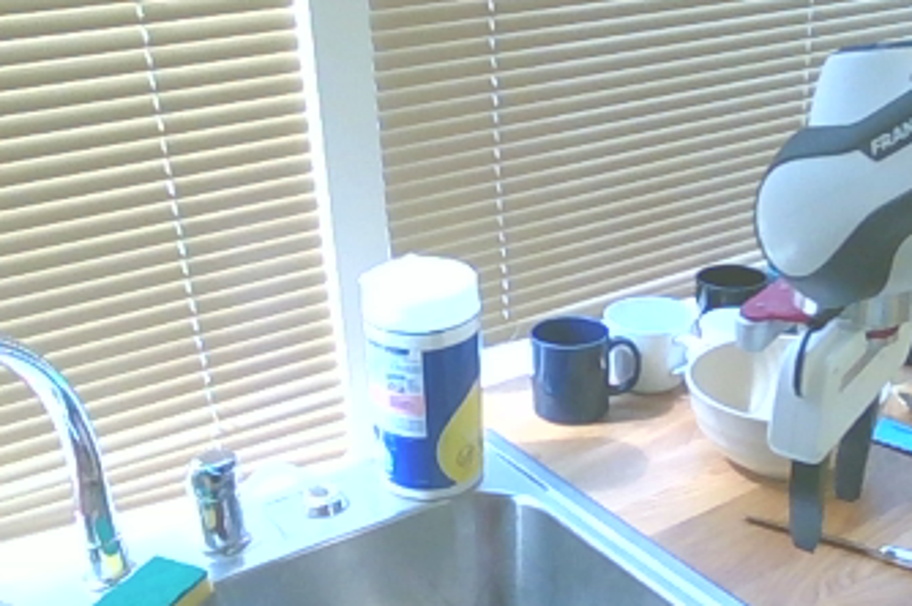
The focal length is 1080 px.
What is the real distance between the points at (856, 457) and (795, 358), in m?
0.196
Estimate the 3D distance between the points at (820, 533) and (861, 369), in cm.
12.2
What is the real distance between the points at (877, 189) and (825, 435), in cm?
21.1
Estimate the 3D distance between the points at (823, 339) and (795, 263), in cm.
12.3
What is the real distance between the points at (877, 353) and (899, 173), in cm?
26.2
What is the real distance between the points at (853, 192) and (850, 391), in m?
0.212
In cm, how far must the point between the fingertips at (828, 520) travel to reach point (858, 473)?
4.7
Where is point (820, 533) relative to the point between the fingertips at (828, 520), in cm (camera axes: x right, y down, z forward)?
-2.2, 0.2, -4.9
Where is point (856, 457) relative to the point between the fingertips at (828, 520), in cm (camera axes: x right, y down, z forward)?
2.5, -4.6, 1.3
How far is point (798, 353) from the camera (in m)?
0.673
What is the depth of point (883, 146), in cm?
53.3
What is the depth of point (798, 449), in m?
0.697
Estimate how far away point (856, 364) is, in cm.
73.0
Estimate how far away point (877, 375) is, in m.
0.772
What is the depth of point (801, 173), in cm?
58.2
